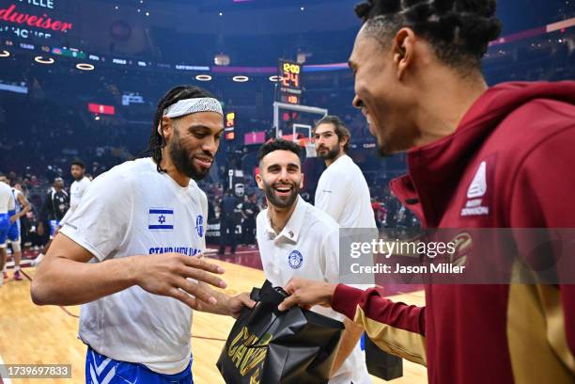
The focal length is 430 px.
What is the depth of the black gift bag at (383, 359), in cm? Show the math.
Opposite edges: (365, 333), (401, 376)
Real span: about 38.5 cm
Apparent span = sqrt((401 - 365)^2 + (376 - 333)^2) = 56 px
Depth = focal length * real span / apparent span = 430 * 38.5 / 56 = 295.6 cm
